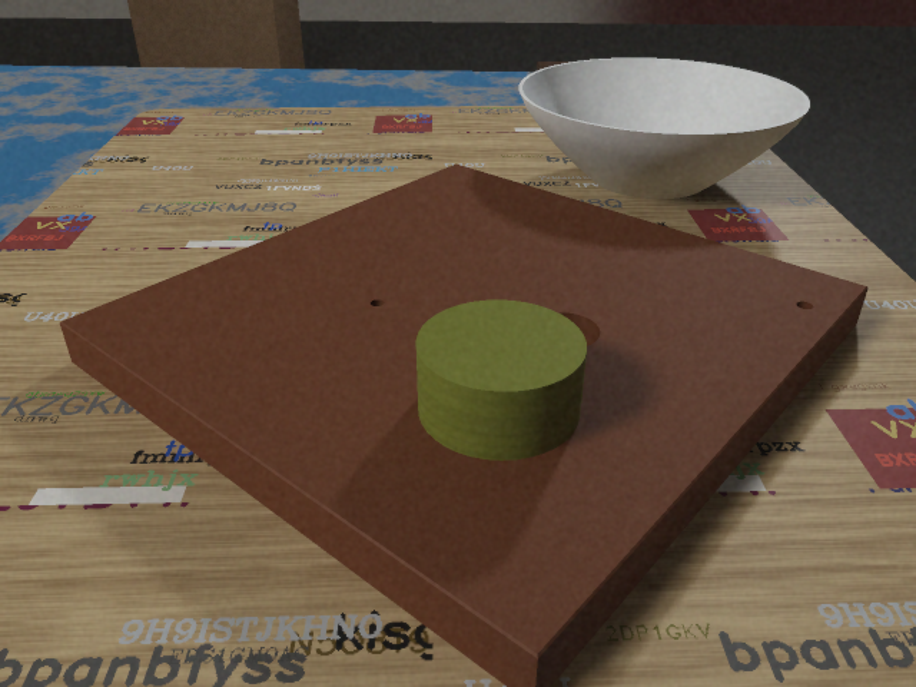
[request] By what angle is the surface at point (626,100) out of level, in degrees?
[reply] Approximately 48 degrees.
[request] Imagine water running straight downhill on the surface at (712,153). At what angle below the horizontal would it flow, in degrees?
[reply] Approximately 53 degrees.
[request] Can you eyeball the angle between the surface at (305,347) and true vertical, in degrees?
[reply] Approximately 90 degrees.
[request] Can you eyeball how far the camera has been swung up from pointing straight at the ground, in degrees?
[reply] Approximately 58 degrees.
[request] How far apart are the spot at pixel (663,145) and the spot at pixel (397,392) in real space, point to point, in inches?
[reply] Approximately 7 in.
